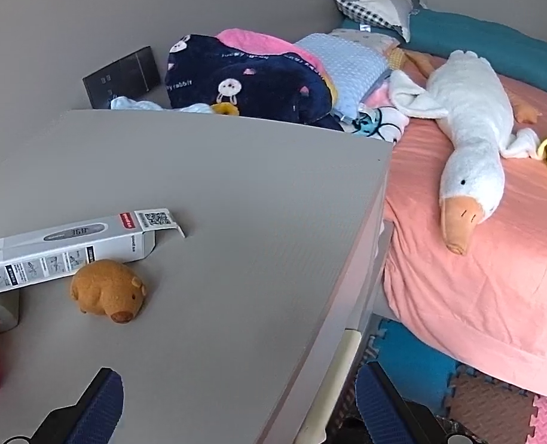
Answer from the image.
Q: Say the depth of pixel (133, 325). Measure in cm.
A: 20.6 cm
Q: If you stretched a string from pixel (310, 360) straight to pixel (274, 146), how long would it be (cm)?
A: 21.3 cm
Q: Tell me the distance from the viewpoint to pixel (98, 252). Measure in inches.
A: 8.7 in
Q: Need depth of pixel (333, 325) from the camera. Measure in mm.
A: 256 mm
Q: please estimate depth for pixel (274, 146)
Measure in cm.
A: 35.0 cm
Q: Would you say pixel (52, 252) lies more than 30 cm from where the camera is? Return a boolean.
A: False
